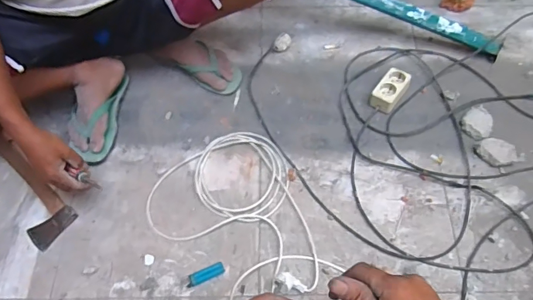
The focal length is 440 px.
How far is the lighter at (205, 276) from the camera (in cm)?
84.5
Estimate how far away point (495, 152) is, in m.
0.931
